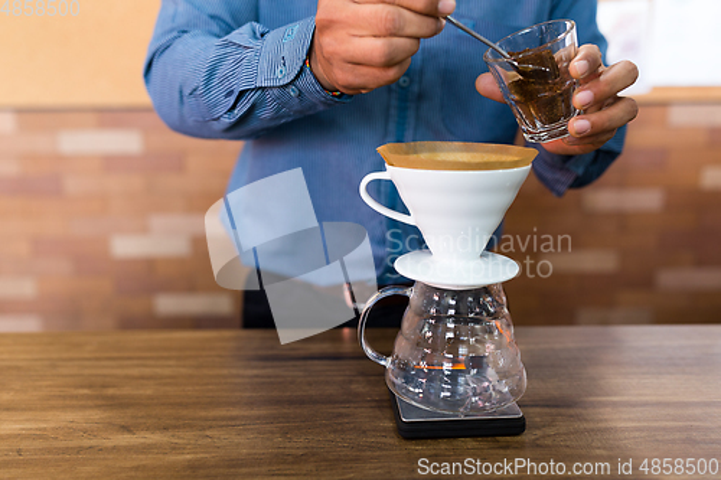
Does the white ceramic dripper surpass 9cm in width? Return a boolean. true
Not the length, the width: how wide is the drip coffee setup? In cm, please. ~12.8cm
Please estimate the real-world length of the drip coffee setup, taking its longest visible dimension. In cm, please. ~24.3cm
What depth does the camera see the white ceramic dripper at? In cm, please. ~56.0cm
